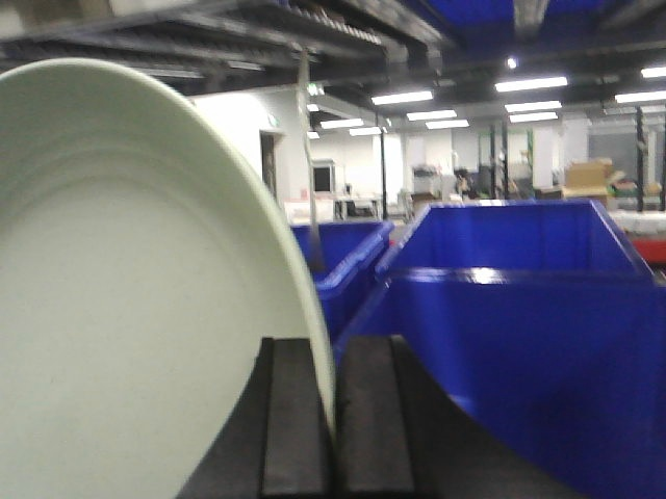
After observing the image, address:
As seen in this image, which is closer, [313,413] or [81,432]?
[313,413]

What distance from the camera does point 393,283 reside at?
692mm

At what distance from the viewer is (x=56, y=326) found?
16.6cm

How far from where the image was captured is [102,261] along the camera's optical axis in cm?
15.9

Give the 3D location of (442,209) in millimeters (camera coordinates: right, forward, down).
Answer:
(232, 1087, -48)

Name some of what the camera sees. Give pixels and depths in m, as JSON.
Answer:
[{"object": "tall blue bin", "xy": [520, 333], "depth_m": 0.653}, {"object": "green plate", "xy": [135, 312], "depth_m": 0.156}]

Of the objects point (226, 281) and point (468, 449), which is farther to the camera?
point (226, 281)

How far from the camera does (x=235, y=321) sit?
0.145 m

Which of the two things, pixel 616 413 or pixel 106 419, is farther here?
pixel 616 413

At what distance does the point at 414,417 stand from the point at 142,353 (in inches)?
4.09

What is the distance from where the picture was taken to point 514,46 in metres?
1.032

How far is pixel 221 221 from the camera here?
141 millimetres

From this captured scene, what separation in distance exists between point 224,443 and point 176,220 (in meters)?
0.086

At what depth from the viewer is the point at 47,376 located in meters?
0.169

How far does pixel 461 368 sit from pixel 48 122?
62.8 cm

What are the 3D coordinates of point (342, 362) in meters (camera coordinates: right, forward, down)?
(0.002, 0.101, 0.026)

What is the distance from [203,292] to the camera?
0.485 feet

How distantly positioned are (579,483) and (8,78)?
58.5 centimetres
